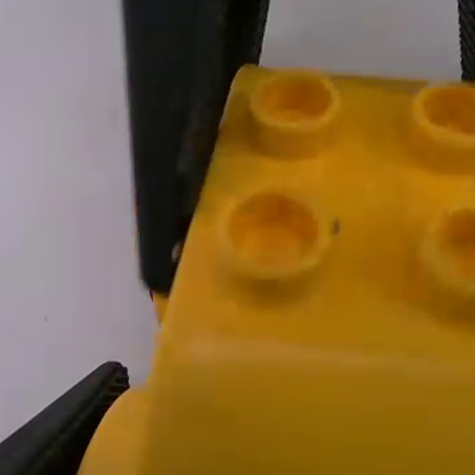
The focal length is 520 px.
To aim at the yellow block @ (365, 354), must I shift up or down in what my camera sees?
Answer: up
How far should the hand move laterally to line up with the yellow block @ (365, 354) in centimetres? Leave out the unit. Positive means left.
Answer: -0.5
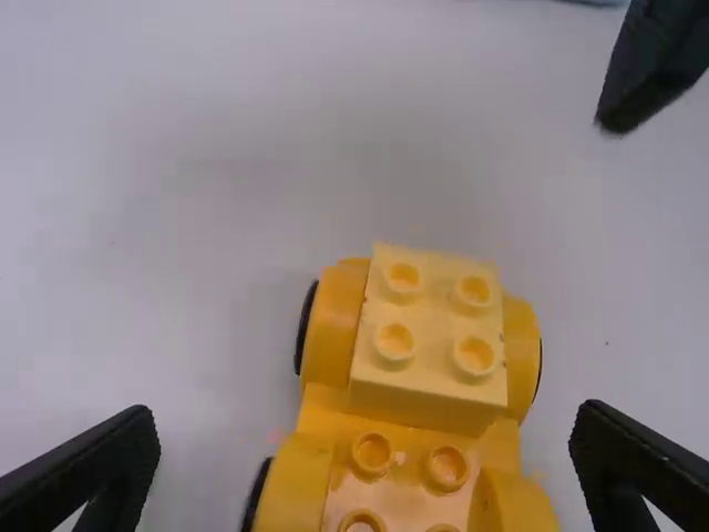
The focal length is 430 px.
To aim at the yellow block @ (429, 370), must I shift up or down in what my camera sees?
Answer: up
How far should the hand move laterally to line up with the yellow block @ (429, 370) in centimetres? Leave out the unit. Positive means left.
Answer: -1.3
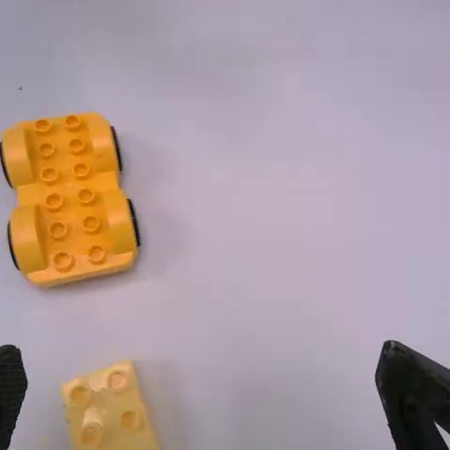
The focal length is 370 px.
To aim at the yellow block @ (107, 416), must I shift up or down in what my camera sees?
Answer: down
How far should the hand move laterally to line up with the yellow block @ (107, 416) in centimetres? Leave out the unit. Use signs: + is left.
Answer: 3.9
